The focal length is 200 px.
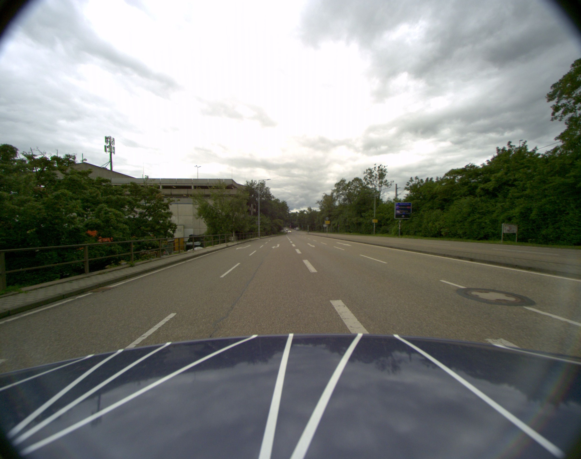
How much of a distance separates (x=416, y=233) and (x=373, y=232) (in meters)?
12.1

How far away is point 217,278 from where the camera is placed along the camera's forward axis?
744 centimetres

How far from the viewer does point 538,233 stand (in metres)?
14.4

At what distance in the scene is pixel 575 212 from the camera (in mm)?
12257

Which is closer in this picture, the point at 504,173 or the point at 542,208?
the point at 542,208

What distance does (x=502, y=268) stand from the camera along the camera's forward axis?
732 centimetres

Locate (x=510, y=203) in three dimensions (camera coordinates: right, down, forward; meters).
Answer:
(17.88, -2.34, 16.69)

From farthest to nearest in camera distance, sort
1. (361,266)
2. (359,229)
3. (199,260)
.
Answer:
1. (359,229)
2. (199,260)
3. (361,266)

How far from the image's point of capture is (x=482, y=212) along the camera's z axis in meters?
18.4

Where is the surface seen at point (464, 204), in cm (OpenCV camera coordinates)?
(1671, -262, 1973)

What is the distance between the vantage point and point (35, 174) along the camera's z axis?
901 cm

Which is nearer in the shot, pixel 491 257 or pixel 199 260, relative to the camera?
pixel 491 257

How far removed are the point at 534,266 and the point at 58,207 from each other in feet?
51.4

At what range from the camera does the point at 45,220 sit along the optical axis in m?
6.23

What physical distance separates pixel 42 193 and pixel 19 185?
1765 millimetres

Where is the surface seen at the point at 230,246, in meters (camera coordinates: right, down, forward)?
(-6.16, 1.50, 20.41)

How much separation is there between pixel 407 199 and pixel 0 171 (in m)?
35.7

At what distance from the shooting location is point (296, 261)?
10810 mm

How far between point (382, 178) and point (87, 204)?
4700 centimetres

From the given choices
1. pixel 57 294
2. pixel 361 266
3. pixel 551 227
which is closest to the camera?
pixel 57 294

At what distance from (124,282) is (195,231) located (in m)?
41.4

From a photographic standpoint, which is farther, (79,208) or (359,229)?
(359,229)

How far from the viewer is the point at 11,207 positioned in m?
5.74
